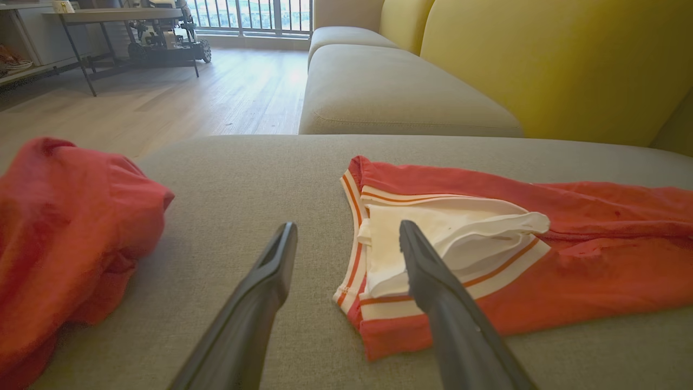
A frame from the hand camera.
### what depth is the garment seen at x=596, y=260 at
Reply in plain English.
It's roughly 0.214 m from the lens.

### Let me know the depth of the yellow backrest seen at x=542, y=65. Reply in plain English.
It's about 0.620 m away.

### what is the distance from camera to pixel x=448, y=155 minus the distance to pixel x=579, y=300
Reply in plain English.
0.187 m farther.

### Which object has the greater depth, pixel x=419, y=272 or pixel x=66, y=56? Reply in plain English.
Pixel x=66, y=56 lies farther out.

